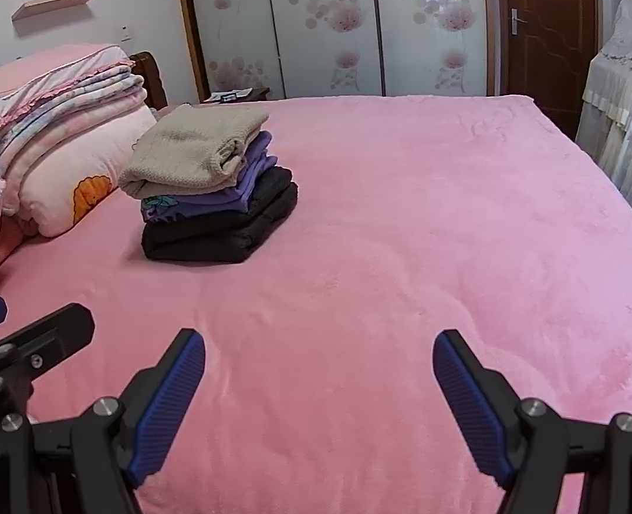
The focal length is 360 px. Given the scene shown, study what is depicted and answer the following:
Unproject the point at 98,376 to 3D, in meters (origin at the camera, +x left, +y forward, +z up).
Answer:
(0.346, 0.475, -0.195)

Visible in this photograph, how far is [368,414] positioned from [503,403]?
352 mm

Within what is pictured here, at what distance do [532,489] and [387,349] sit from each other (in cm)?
42.9

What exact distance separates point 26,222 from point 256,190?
0.79m

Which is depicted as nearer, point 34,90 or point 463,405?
point 463,405

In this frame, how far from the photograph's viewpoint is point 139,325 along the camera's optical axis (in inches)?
22.20

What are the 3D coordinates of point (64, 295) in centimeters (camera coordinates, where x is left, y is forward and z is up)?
(55.0, 64.6, -9.4)

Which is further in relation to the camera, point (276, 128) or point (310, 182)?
point (276, 128)

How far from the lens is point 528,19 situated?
79.33 inches

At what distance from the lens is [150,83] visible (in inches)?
70.86

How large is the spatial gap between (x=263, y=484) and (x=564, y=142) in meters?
1.22

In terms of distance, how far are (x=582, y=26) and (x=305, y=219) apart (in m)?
3.04

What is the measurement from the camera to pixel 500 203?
70.9 cm

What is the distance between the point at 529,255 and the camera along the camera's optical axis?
0.57m

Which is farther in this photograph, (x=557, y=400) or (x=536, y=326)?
(x=536, y=326)

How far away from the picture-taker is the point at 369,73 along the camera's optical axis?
215.1 cm

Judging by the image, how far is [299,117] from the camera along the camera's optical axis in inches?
56.49

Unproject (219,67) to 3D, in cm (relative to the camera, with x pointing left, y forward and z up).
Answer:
(74.1, 239.3, 143.3)

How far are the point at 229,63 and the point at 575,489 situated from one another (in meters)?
2.86

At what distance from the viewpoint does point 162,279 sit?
2.178ft

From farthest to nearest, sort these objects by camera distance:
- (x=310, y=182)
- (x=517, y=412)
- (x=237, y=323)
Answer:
(x=310, y=182)
(x=237, y=323)
(x=517, y=412)

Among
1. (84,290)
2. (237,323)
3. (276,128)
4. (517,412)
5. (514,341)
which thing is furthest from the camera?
(276,128)

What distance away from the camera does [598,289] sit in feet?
1.53
